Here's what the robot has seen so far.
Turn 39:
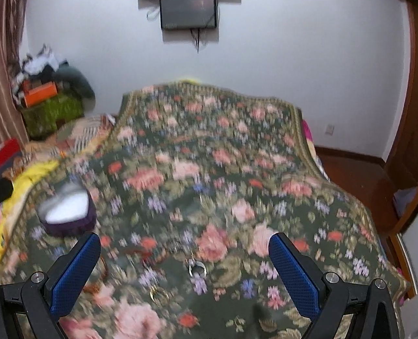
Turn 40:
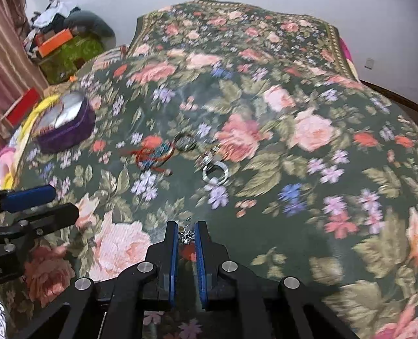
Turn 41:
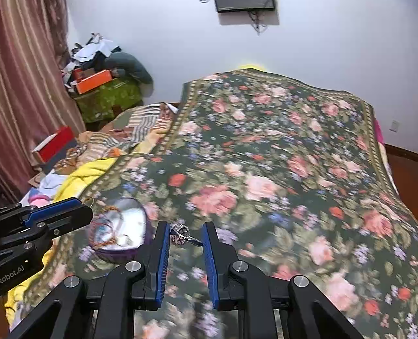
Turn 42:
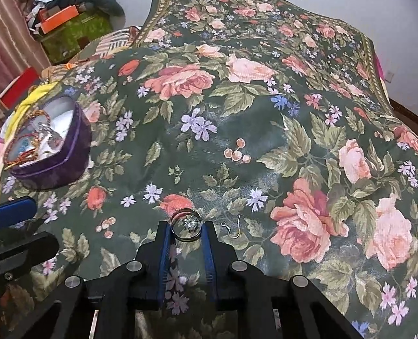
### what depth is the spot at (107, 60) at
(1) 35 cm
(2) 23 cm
(2)

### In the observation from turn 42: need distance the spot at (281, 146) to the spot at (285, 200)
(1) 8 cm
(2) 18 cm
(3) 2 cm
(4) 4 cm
(4)

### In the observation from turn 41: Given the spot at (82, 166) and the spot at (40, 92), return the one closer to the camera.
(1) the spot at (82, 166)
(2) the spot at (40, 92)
(1)

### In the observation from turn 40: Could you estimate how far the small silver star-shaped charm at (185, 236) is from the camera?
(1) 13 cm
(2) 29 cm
(1)

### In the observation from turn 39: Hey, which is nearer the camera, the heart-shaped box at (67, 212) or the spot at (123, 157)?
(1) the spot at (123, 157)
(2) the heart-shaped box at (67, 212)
(2)

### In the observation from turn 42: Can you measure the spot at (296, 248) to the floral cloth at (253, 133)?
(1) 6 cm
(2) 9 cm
(2)

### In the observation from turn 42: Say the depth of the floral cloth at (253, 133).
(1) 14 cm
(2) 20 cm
(1)

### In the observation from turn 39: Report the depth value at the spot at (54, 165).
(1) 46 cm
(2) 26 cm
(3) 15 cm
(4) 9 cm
(1)

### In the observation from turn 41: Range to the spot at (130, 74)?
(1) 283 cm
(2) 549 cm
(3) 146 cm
(3)

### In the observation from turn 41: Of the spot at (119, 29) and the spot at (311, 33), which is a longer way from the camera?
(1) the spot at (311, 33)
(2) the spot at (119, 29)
(2)

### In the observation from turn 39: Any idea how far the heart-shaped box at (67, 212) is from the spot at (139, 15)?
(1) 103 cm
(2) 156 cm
(2)

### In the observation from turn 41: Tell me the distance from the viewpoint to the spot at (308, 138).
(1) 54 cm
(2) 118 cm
(1)

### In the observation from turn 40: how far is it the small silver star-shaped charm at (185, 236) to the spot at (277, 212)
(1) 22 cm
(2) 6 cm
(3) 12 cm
(2)

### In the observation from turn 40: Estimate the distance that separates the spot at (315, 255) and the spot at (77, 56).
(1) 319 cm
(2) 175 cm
(2)

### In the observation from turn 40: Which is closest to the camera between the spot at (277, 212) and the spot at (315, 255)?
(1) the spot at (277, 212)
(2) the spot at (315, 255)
(2)

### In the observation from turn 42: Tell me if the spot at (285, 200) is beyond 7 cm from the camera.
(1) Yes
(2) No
(1)

